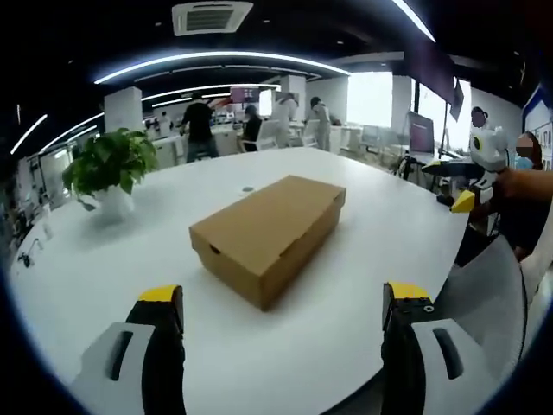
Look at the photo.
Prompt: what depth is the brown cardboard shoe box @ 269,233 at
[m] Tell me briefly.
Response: That's 0.26 m.

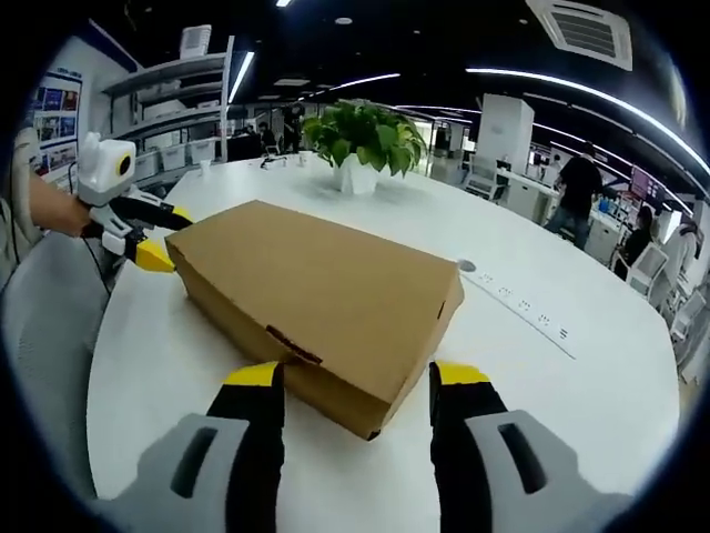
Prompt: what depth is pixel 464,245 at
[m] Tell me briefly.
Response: That's 0.45 m.

